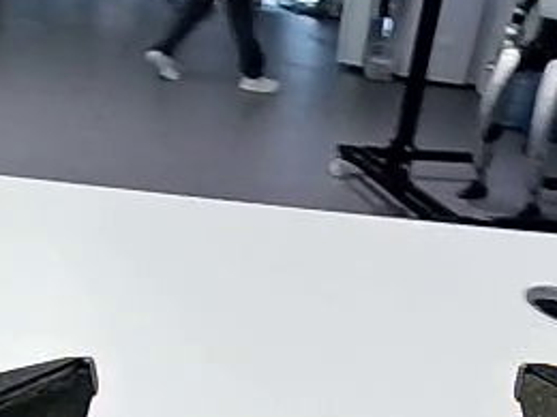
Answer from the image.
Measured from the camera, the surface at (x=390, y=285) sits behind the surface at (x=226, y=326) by 0.067 meters.
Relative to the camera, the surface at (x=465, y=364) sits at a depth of 0.317 meters.
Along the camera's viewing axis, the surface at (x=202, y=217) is 0.454 meters out.
